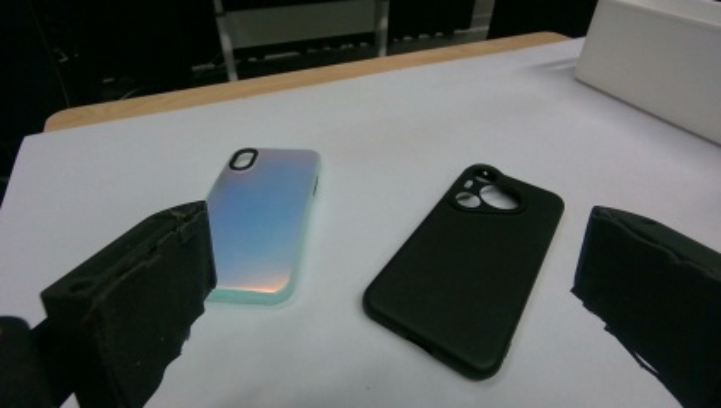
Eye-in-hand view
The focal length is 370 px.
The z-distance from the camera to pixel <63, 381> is 6 cm.
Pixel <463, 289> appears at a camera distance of 21 cm.
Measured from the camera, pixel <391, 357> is 18 cm away.
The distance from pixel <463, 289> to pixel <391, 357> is 5 cm.
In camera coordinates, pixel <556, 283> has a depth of 22 cm.
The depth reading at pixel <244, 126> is 36 cm.
